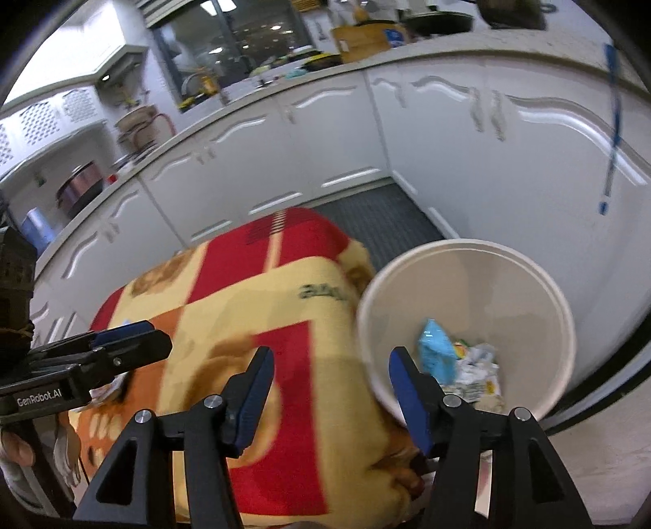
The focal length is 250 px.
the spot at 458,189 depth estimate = 62.3 cm
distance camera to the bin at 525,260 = 25.2 cm
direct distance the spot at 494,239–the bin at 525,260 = 33.0 cm
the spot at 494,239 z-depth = 52.4 cm
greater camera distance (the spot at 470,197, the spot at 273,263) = The spot at 470,197
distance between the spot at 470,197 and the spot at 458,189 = 6.5 cm
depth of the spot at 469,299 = 36.6 cm
